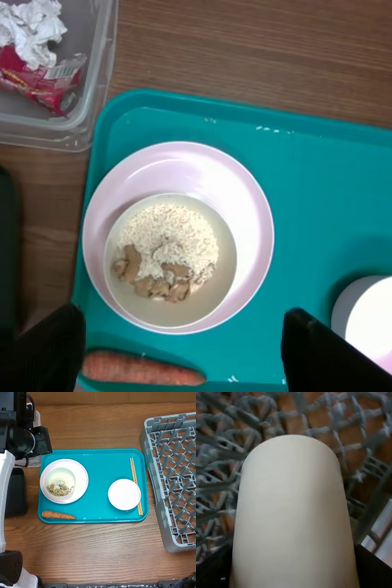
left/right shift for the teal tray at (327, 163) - right by 15.6 centimetres
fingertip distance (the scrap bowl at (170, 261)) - 23.4 centimetres
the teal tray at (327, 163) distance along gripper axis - 29.4 centimetres
